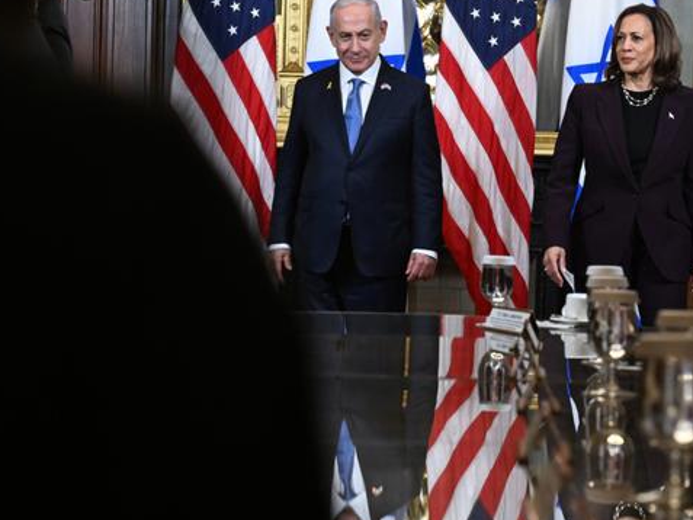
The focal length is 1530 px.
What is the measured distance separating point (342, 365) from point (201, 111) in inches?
184

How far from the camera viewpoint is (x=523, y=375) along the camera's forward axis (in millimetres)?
3303

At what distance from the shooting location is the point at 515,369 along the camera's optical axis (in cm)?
340

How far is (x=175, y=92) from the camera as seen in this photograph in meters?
8.13

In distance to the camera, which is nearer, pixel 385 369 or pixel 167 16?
pixel 385 369

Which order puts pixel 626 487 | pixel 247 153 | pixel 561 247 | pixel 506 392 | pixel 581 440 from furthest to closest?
1. pixel 247 153
2. pixel 561 247
3. pixel 506 392
4. pixel 581 440
5. pixel 626 487

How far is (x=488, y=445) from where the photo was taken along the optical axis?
2.46 metres

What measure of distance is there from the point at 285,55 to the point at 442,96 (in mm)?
1163

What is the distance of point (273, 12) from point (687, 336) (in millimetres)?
6768

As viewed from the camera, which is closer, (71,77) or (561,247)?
(71,77)

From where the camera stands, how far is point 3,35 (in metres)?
0.60

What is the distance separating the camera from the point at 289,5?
8.74 metres

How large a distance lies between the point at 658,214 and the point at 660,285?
27cm

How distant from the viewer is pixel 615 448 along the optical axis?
2271 millimetres

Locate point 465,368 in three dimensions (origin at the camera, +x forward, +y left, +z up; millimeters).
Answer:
(3569, -278, -252)

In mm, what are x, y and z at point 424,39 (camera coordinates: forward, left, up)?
(8724, -447, 1256)

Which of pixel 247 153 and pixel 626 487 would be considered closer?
pixel 626 487

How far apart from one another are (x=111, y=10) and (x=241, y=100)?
5.02 feet

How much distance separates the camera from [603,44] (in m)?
8.07

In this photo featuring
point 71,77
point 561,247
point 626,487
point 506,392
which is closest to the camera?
point 71,77

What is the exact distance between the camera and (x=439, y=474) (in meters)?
2.23

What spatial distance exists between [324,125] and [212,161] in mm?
5973

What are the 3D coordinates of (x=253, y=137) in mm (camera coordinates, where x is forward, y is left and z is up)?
(7912, 478, 632)
